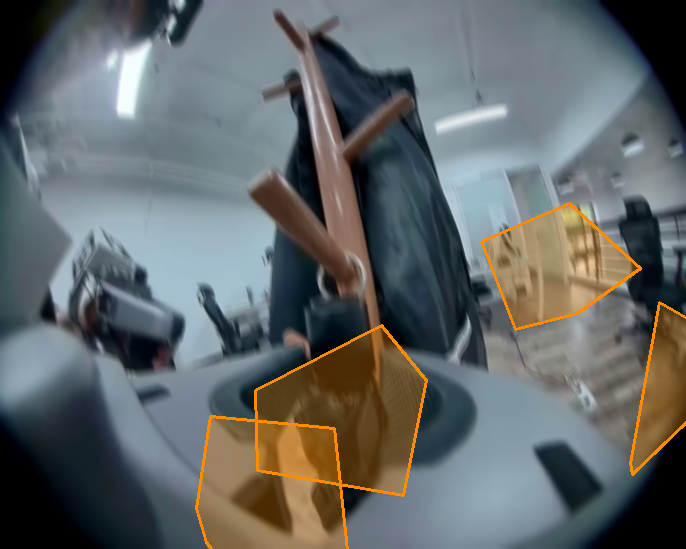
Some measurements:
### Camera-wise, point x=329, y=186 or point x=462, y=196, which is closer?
Point x=329, y=186.

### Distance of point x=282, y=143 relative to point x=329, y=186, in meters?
3.61m.

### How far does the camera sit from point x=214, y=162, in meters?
1.97m.

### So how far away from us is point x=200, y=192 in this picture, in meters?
1.97m.

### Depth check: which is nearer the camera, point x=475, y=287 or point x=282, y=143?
Point x=475, y=287.

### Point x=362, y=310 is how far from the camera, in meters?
0.09m.

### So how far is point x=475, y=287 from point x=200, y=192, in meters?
4.35m.

